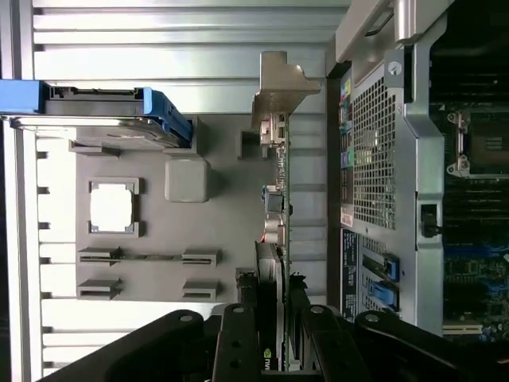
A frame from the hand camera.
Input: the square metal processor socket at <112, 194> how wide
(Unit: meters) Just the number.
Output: 0.047
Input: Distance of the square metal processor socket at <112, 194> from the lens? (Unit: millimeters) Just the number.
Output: 331
